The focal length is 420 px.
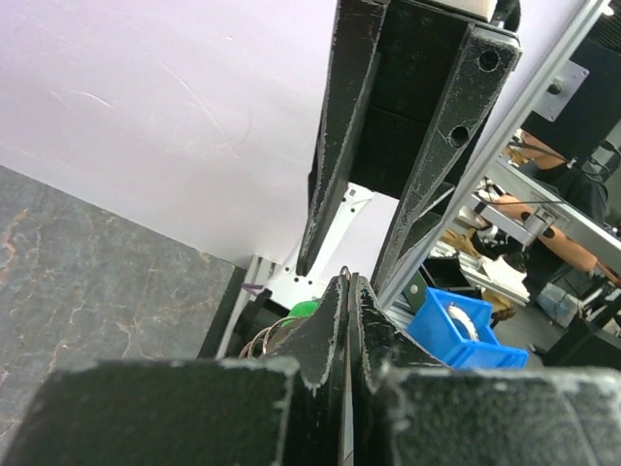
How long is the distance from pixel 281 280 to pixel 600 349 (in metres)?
3.017

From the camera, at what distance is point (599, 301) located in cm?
339.3

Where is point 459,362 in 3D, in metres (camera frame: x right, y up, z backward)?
(0.292, -0.254, -0.793)

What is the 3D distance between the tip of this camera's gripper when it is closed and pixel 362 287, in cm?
2.0

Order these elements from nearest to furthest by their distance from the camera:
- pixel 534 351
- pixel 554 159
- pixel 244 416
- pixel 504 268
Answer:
pixel 244 416 → pixel 554 159 → pixel 504 268 → pixel 534 351

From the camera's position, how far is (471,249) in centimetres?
161.9

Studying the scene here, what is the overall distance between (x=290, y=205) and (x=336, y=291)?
71.3 cm

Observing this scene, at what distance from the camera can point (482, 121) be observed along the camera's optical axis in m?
0.178

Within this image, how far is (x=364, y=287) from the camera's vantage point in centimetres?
12.9

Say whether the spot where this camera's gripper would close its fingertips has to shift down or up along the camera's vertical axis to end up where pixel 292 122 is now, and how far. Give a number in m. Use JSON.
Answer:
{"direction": "up", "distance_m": 0.217}

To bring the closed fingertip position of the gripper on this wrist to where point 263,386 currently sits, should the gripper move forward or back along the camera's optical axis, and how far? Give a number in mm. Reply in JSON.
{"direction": "back", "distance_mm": 115}

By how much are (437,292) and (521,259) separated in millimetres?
675

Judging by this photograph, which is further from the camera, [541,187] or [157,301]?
[541,187]

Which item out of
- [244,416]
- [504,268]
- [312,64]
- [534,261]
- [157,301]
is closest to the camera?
[244,416]

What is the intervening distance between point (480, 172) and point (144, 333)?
24.12 inches

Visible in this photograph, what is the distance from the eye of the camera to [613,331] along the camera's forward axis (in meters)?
3.128

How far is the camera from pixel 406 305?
99.8 cm

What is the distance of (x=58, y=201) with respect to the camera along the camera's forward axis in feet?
2.494

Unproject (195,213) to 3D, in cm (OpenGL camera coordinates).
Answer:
(-22.3, 3.9, -85.3)

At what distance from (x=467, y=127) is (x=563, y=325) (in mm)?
4186

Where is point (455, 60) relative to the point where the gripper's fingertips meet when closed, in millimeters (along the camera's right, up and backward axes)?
(47, 92, -23)

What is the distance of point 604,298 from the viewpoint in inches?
132.98

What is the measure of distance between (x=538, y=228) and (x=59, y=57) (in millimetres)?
959

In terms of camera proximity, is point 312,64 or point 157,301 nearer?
point 157,301

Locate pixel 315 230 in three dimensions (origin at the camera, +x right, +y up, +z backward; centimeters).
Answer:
(0.3, 0.1, -18.4)

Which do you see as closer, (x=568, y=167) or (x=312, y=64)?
(x=312, y=64)

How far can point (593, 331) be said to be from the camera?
104.52 inches
